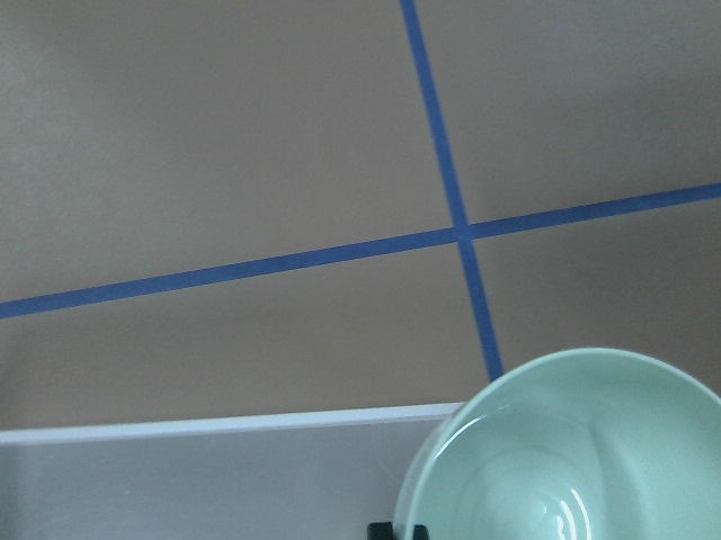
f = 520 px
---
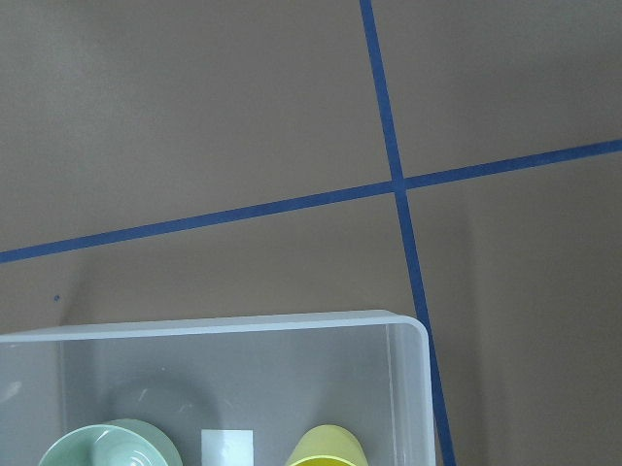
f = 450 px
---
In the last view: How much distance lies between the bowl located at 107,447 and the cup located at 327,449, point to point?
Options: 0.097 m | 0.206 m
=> 0.206 m
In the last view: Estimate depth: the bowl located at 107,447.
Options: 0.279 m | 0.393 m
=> 0.393 m
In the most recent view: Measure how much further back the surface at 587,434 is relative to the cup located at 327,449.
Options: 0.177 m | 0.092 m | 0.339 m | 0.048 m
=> 0.048 m
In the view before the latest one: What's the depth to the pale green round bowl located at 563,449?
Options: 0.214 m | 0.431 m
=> 0.214 m
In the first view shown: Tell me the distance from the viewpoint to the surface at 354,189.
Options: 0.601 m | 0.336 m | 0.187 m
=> 0.336 m
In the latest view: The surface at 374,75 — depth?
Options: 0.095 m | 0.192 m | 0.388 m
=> 0.388 m
